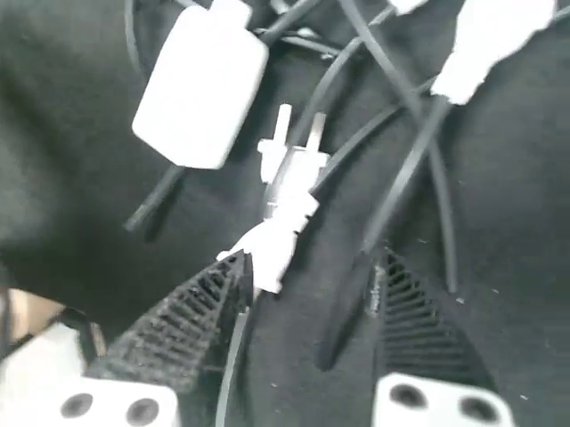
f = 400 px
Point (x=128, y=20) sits 6.1 inches from the camera.
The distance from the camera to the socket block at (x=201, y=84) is 5.4 inches.
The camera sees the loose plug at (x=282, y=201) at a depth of 6.1 inches.
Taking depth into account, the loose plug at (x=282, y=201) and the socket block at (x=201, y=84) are 2.0 inches apart.
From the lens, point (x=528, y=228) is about 5.9 inches away.
